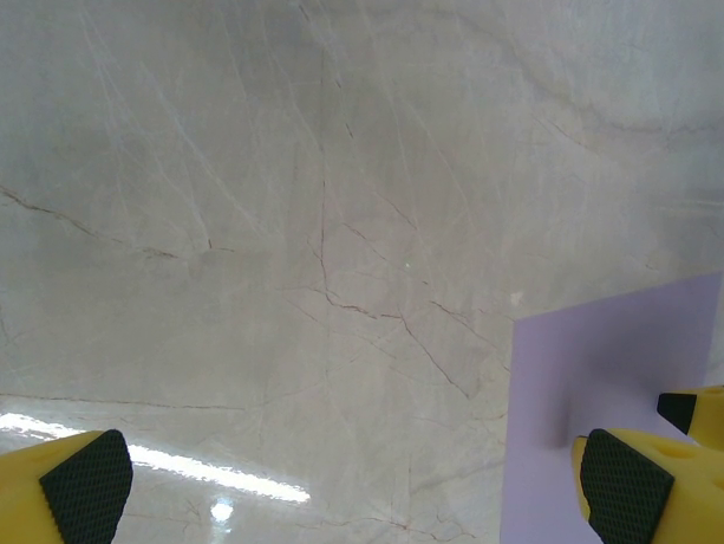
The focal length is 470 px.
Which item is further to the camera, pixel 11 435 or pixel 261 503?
pixel 261 503

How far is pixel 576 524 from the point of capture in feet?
0.950

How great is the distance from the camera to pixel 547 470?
262mm

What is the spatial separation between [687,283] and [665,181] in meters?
0.077

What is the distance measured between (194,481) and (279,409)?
1.49 inches

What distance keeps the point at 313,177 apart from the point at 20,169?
0.084 m

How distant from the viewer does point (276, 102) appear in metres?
0.150

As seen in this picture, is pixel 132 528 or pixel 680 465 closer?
pixel 680 465

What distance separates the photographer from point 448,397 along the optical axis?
212mm

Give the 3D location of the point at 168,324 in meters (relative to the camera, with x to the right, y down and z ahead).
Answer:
(-0.062, 0.017, 0.145)

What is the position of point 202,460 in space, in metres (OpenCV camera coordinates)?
(-0.056, 0.066, 0.159)

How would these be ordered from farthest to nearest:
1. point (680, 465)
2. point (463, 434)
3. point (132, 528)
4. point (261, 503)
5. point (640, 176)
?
1. point (640, 176)
2. point (463, 434)
3. point (261, 503)
4. point (132, 528)
5. point (680, 465)

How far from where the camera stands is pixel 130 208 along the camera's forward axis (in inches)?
5.28

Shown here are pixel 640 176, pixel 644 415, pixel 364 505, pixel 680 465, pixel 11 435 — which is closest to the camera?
pixel 680 465

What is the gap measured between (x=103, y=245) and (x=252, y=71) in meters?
0.069

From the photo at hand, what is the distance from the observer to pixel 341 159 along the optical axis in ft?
0.541

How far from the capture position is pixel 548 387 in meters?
0.248

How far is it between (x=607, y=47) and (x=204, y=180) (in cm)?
19.8

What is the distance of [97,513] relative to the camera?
8.2cm

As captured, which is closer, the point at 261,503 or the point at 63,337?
the point at 63,337

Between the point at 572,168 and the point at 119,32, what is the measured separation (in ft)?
0.642

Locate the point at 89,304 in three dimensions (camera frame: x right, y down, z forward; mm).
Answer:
(-80, 10, 133)

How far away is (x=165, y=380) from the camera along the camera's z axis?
0.148 metres
